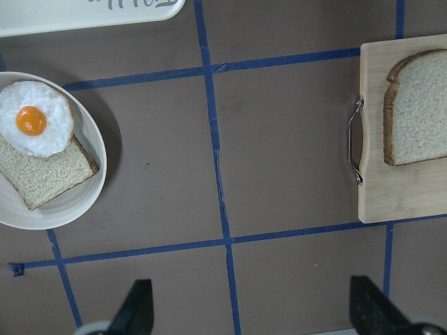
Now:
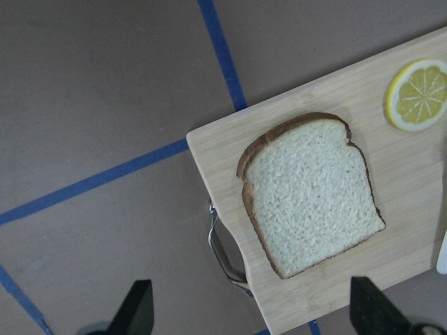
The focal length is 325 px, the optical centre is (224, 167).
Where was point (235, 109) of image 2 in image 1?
[395, 38]
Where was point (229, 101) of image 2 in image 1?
[393, 32]
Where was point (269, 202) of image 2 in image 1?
[404, 100]
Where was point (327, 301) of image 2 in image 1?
[411, 206]
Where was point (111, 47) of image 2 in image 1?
out of view
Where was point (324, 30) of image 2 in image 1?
out of view
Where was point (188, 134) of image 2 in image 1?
[363, 44]
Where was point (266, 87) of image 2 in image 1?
[419, 29]
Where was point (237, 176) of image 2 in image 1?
[388, 78]
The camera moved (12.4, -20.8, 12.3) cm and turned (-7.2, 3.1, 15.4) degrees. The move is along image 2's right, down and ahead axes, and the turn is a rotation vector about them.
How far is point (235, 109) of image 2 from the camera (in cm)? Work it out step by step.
Same point in image 1: (395, 38)
Lens distortion: small
With the camera's turn undone = (395, 38) rotated by (7.2, -3.1, -15.4) degrees = (337, -49)
Parallax in y = -49 - 109 = -158 px
Pixels from centre = -49 - 167 = -216 px
Depth = (focal length × move down - pixels from centre × move ahead) / parallax = (325 × (-20.8) - (-216) × 12.3) / (-158) = (-6760 - (-2656.8)) / (-158) = -4103.2 / (-158) = 26.0 cm
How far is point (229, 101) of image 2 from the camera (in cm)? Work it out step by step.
Same point in image 1: (393, 32)
Lens distortion: small
With the camera's turn undone = (393, 32) rotated by (7.2, -3.1, -15.4) degrees = (334, -55)
Parallax in y = -55 - 101 = -156 px
Pixels from centre = -55 - 167 = -222 px
Depth = (focal length × move down - pixels from centre × move ahead) / parallax = (325 × (-20.8) - (-222) × 12.3) / (-156) = (-6760 - (-2730.6)) / (-156) = -4029.4 / (-156) = 25.8 cm
